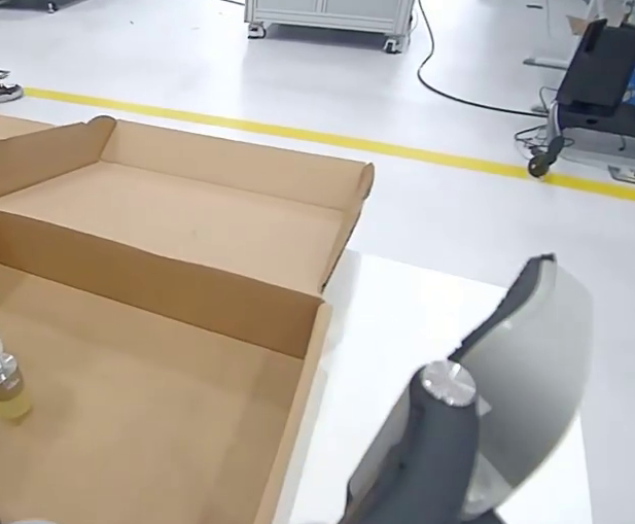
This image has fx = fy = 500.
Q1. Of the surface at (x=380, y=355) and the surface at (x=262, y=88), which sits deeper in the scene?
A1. surface at (x=262, y=88)

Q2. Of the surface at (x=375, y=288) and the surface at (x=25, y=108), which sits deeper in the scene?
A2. surface at (x=25, y=108)

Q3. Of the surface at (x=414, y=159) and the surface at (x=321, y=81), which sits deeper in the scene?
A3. surface at (x=321, y=81)

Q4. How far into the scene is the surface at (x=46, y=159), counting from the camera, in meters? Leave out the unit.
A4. 0.46

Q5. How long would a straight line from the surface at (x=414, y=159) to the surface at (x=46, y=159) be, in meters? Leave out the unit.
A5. 1.57

